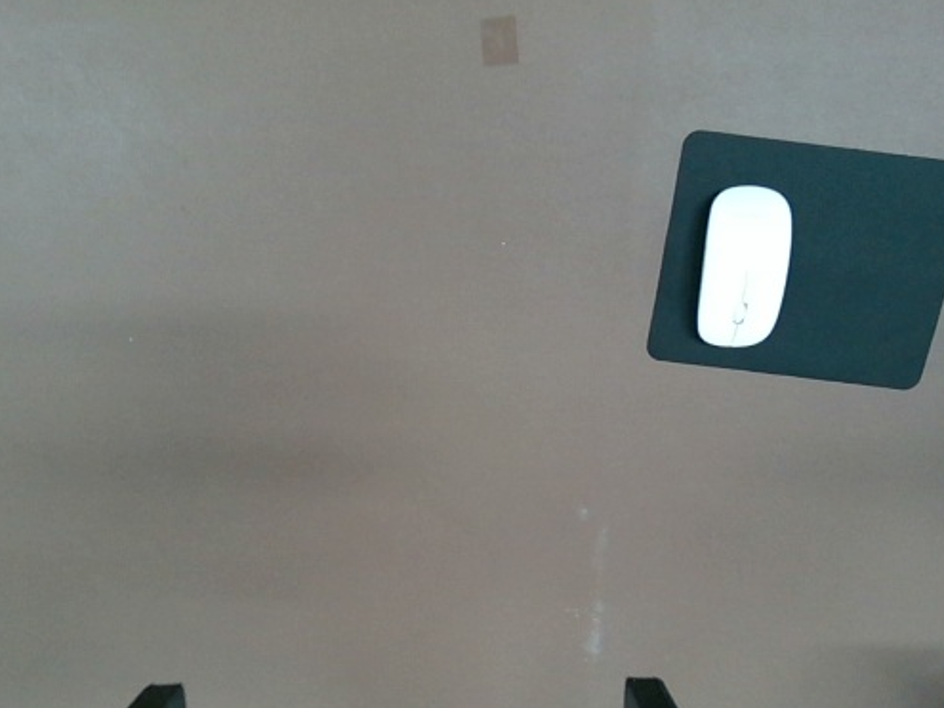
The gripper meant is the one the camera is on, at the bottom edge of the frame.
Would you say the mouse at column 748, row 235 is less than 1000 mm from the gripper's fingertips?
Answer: Yes.
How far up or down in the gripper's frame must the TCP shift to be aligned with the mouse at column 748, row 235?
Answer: 155 mm up.
